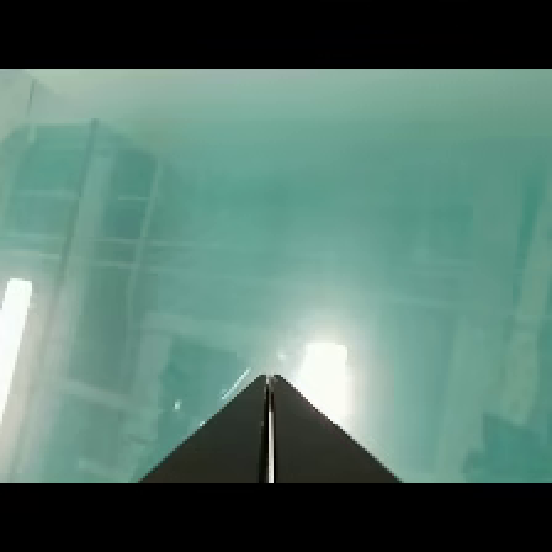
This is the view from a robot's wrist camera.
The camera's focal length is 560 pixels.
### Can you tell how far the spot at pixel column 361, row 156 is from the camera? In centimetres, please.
43.0 centimetres

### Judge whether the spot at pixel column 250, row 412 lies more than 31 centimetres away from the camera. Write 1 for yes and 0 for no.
0

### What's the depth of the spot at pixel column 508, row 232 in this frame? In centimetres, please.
37.4 centimetres

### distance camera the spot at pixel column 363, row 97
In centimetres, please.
43.8 centimetres

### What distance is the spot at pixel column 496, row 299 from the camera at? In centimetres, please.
36.9 centimetres

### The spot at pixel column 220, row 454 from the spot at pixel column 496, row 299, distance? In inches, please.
12.2 inches

